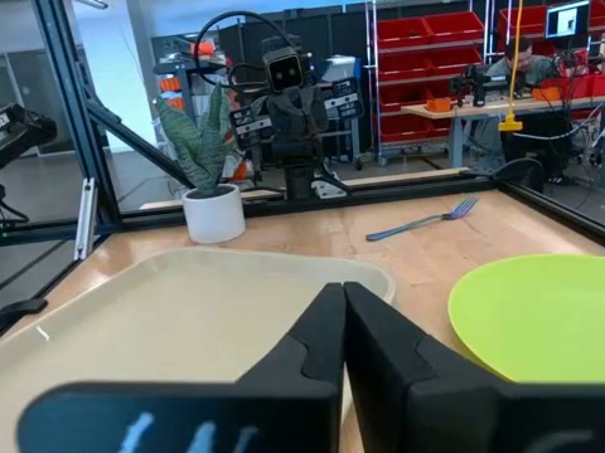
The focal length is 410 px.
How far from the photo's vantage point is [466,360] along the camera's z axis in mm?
65

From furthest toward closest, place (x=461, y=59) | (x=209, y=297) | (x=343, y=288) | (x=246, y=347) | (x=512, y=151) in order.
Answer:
(x=461, y=59)
(x=512, y=151)
(x=209, y=297)
(x=246, y=347)
(x=343, y=288)

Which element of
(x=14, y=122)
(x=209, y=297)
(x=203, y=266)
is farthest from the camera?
(x=14, y=122)

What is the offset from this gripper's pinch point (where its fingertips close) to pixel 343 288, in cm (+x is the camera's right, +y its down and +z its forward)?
(0.0, -0.4, -0.9)

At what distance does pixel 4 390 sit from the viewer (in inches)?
14.69

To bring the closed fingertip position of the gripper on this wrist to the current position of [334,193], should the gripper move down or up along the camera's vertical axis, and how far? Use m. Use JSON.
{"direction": "up", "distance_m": 0.081}

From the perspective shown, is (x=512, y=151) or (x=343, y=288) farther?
(x=512, y=151)

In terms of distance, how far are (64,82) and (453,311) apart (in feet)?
2.229

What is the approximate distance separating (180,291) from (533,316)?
1.306ft

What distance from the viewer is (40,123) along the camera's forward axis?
78.3cm

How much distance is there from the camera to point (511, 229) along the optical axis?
0.569 metres

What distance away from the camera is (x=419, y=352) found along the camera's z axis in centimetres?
6.7

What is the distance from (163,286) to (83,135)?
1.112ft

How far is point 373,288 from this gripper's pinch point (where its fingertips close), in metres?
0.366

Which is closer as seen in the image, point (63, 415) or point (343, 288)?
point (63, 415)

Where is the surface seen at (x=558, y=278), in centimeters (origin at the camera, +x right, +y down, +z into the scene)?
(27.3, 5.6, 43.2)

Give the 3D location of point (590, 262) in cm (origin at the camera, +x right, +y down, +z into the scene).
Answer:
(30.1, 3.8, 42.3)

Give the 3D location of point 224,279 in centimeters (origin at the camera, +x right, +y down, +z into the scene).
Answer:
(-10.2, 7.0, 53.4)

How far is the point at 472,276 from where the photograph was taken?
430 millimetres

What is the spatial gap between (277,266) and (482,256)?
259 mm

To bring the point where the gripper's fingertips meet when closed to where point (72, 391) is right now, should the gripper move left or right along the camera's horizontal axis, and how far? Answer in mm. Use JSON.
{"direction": "left", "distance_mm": 30}

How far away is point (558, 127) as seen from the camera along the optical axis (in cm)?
267.6

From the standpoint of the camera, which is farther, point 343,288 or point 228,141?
point 228,141

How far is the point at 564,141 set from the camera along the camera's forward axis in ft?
9.218

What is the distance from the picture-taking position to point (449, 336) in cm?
36.9

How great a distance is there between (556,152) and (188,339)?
312.6cm

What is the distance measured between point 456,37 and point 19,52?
13.749 feet
